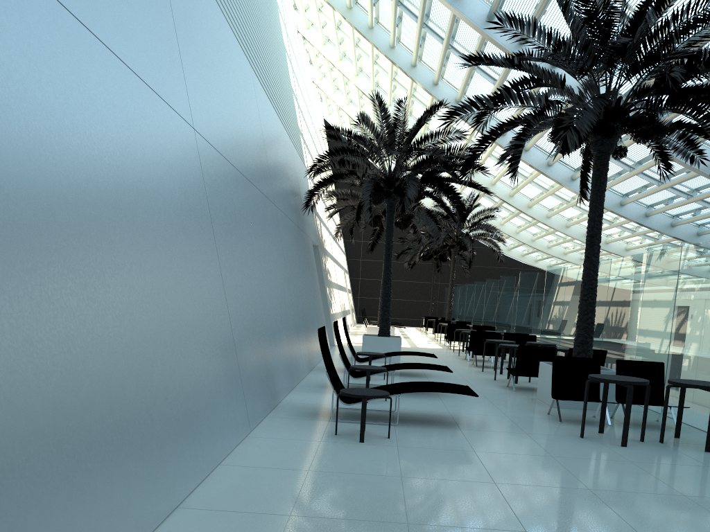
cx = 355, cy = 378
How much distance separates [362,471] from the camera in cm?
544

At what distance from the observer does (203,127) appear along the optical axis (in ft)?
22.2

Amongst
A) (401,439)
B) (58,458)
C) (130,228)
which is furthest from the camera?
(401,439)

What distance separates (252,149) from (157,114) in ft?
15.8

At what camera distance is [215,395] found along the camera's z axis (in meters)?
5.61

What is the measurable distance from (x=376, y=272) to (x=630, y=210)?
2076cm

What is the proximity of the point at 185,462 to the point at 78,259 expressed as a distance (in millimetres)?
1766

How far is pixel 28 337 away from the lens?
2.80 meters

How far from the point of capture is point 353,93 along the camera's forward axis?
1164 inches

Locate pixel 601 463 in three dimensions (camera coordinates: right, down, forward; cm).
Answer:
(255, 88, 625)

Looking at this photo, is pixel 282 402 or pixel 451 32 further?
pixel 451 32

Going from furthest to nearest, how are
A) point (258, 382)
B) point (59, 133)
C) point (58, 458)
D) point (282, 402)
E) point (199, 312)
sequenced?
point (282, 402), point (258, 382), point (199, 312), point (59, 133), point (58, 458)

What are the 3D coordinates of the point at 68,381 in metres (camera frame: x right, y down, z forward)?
(-1.46, 0.02, 3.09)

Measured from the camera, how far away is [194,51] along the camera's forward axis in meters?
6.89

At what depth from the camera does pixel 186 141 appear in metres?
5.96

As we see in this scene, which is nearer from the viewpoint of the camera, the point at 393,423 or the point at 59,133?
the point at 59,133

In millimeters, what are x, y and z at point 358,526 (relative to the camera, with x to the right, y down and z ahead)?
(21, 1005, 4109)

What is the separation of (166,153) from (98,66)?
120 centimetres

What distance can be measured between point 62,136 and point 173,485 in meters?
2.32

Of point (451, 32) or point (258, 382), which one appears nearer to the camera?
point (258, 382)

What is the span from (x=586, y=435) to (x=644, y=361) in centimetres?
210

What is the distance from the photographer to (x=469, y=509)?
4.58 m

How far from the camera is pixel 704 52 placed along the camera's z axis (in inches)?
350
